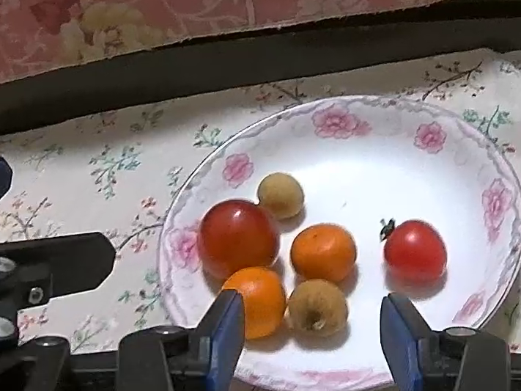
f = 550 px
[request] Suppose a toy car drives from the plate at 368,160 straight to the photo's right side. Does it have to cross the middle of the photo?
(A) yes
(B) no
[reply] B
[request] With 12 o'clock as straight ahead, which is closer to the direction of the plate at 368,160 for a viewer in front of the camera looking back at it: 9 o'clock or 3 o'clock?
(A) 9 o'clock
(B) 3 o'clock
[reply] A
